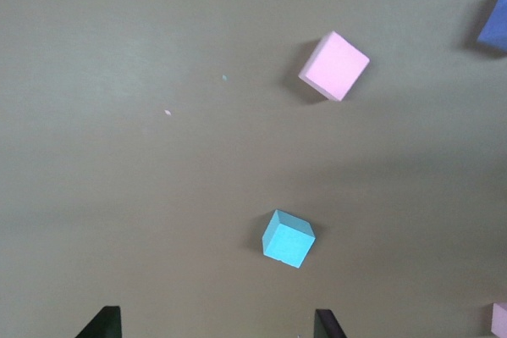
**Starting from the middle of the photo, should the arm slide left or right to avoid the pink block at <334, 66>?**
Left

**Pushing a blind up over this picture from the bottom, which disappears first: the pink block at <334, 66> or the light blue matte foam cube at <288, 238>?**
The light blue matte foam cube

